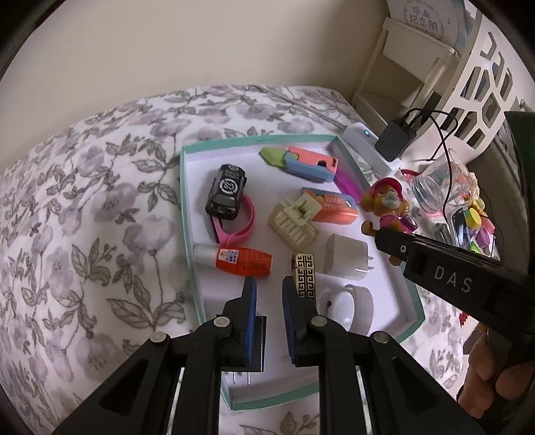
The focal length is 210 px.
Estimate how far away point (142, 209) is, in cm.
21.7
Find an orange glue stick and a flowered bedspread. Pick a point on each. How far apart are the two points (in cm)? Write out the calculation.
Orange glue stick: pixel (244, 262), depth ≈ 18.5 cm
Flowered bedspread: pixel (93, 271), depth ≈ 17.3 cm
Difference in the image plane ≈ 18.2 cm
Depth difference = 18.5 - 17.3 = 1.2 cm
Total distance = sqrt(difference in the image plane^2 + depth difference^2) = sqrt(18.2^2 + 1.2^2) = 18.2 cm
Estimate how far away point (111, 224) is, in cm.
20.2
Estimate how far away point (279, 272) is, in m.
0.206
